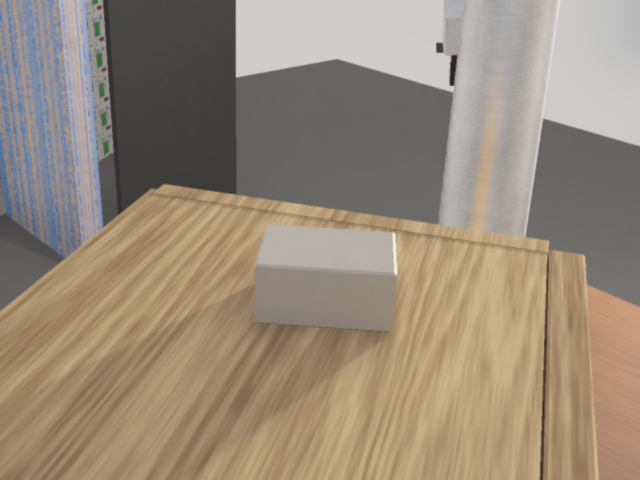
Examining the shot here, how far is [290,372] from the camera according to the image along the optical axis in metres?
0.246

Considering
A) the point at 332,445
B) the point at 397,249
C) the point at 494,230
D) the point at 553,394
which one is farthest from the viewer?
the point at 494,230

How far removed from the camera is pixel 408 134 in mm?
4998

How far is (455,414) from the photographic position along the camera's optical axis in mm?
231

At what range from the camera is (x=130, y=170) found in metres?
3.283

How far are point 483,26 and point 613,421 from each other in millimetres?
661

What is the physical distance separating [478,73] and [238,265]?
35.7 centimetres

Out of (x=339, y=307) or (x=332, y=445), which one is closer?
(x=332, y=445)

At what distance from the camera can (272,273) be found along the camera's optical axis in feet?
0.855

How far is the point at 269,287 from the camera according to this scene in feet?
0.863

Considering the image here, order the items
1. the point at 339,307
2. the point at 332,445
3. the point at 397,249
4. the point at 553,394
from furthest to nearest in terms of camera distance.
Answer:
the point at 397,249 → the point at 339,307 → the point at 553,394 → the point at 332,445

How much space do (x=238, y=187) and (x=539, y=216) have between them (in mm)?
1497

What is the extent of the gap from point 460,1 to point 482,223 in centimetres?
39.1

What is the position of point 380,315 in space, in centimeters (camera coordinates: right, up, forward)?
(2.0, -2.5, 26.5)

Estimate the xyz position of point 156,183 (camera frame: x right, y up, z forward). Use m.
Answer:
(-0.684, 0.236, 3.396)

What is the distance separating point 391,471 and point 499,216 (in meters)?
0.439

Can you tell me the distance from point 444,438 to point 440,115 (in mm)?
5296

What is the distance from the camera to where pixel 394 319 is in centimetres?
27.6

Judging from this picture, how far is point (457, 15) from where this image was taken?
900 millimetres

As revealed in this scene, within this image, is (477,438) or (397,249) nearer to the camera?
(477,438)

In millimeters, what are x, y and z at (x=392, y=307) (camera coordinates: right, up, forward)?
(24, -22, 263)

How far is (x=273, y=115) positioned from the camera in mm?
5228

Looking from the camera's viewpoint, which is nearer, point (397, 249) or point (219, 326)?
point (219, 326)
